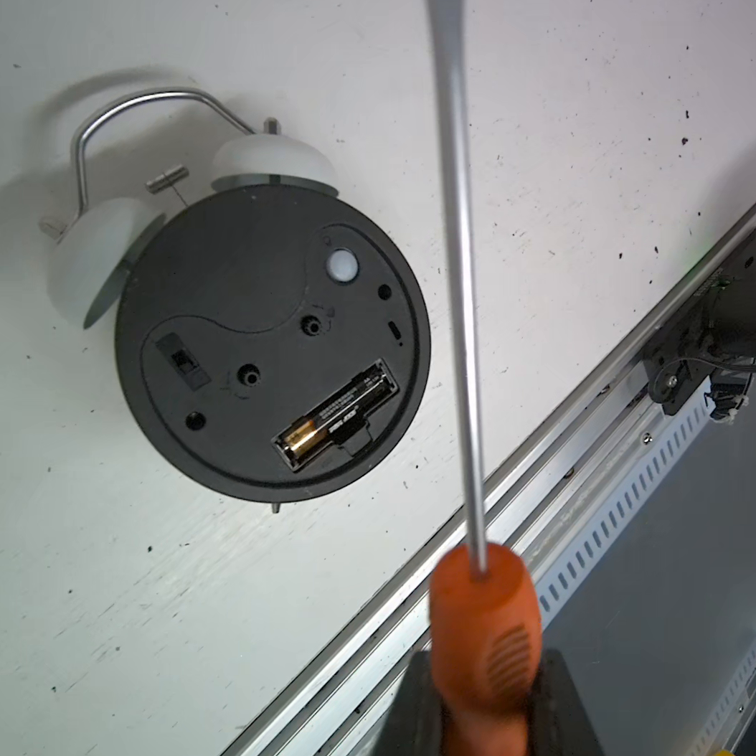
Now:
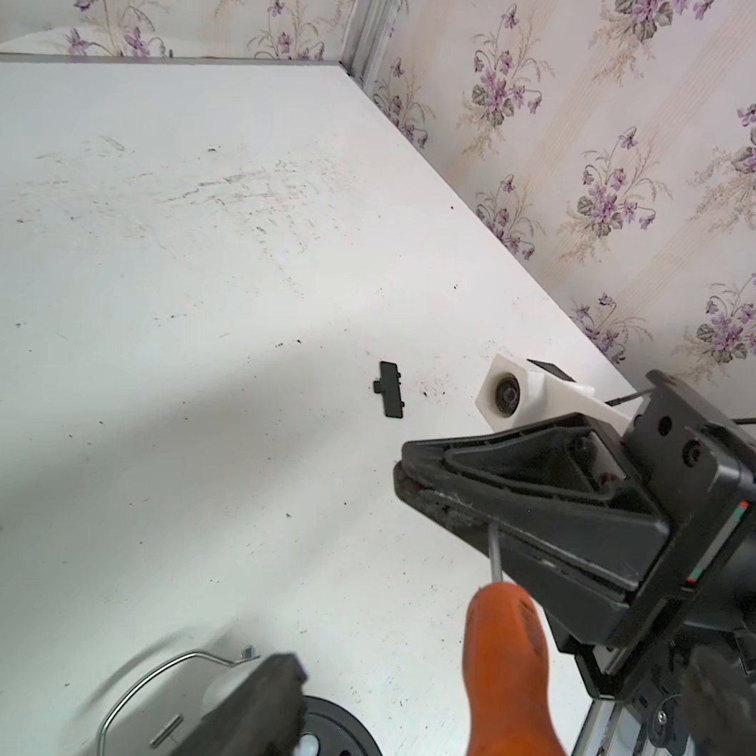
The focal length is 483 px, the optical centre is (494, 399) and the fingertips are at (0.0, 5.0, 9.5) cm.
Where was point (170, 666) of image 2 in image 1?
[165, 98]
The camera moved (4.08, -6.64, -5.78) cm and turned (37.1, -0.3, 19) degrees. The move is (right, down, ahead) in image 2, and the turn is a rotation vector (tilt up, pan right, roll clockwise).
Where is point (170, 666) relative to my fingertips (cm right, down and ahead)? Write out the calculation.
Same point in image 1: (165, 98)
Lens distortion: small, but non-square pixels can throw off triangulation
Depth by eye ≈ 27.1 cm
Right of the camera ≈ -18.2 cm
Down from the camera ≈ 14.1 cm
Offset = (right, down, depth) - fingertips = (-18.2, 14.1, 27.1) - (0.0, 5.0, 9.5) = (-18.2, 9.1, 17.6) cm
Between the fingers? no
